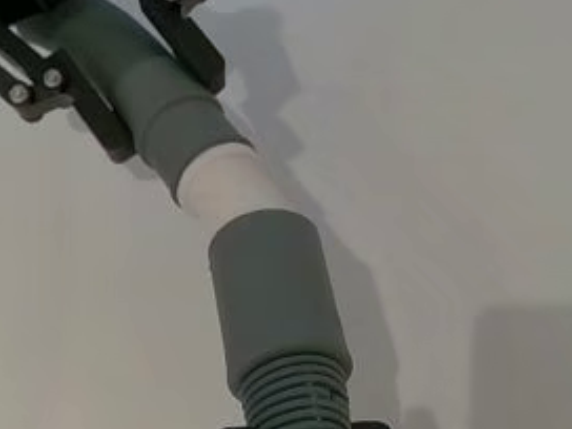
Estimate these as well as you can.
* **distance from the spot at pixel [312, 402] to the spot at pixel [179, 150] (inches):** 3.3
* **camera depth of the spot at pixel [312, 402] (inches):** 6.5
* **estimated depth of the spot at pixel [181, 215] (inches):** 12.5
